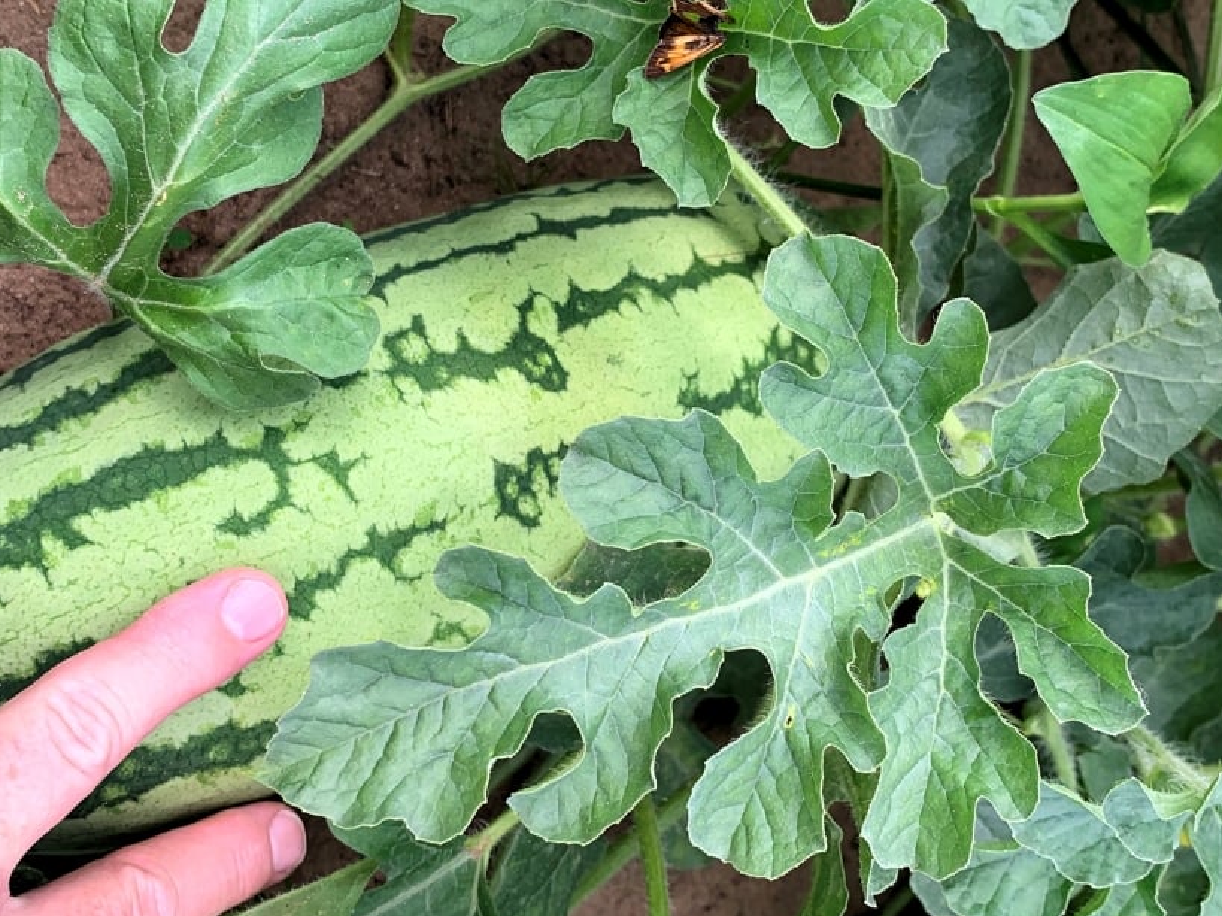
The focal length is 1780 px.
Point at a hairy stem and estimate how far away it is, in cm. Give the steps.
Position in the image: (1013, 135)
Edges: (997, 240), (1025, 52)
Size in the image = √((1025 − 997)² + (240 − 52)²) = 190 px
Physical size ≈ 5.1 cm
Depth = focal length × physical size / size in the image = 1780 × 5.1 / 190 = 47.8 cm
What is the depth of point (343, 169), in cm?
46.4
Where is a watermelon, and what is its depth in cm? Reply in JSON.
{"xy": [300, 475], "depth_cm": 35.9}
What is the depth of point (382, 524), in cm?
36.1
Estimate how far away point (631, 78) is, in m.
0.36
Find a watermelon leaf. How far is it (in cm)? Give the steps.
Position in the image: (761, 609)
Edges: (288, 795), (1097, 458)
Size in the image = √((1097 − 288)² + (795 − 458)²) = 876 px
Physical size ≈ 17.0 cm
Depth = focal length × physical size / size in the image = 1780 × 17.0 / 876 = 34.5 cm
